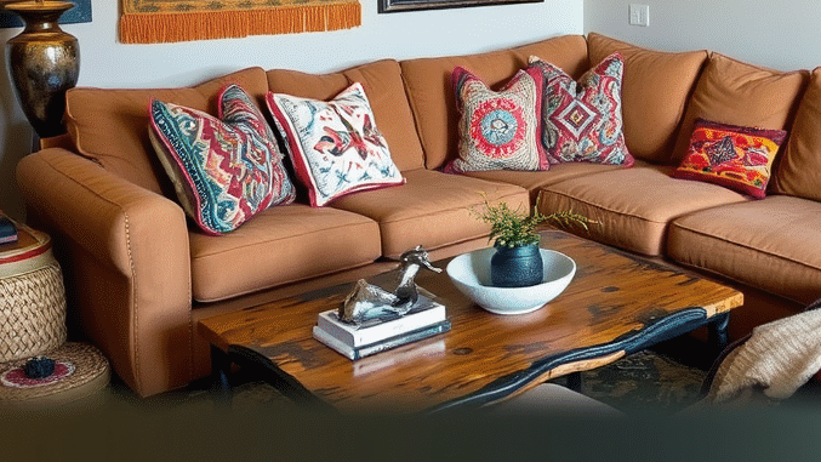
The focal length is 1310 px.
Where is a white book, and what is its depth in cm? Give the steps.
Pixel: (377, 343)
Edges: (318, 341), (448, 332)
Span in the image = √((448 − 318)² + (341 − 332)²) = 130 px
Real span ≈ 30.3 cm
Depth = focal length × real span / span in the image = 1310 × 30.3 / 130 = 305.3 cm
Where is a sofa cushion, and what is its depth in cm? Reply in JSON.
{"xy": [792, 244], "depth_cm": 378.9}
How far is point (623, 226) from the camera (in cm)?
417.7
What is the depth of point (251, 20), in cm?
460.3
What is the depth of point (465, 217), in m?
4.201
